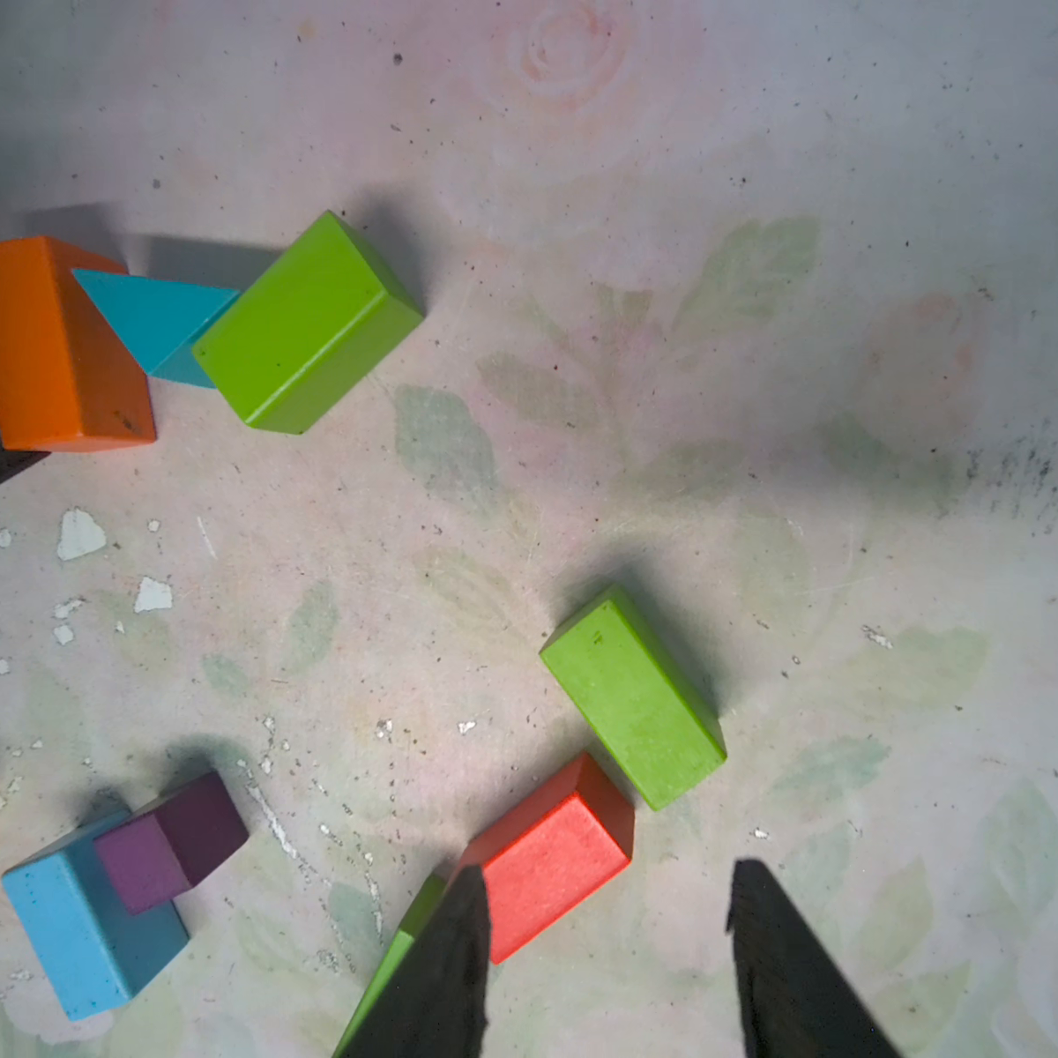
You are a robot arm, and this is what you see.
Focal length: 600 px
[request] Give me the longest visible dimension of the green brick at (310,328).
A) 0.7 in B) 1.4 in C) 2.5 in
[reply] C)
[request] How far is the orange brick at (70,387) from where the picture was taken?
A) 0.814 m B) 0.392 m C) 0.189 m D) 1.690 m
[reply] C)
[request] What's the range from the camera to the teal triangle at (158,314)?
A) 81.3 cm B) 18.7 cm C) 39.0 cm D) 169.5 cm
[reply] B)
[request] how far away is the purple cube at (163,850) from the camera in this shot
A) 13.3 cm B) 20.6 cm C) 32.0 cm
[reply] B)
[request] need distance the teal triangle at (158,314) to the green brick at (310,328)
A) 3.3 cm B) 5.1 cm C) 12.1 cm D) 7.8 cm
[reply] B)
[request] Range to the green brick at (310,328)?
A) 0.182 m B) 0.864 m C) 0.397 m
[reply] A)
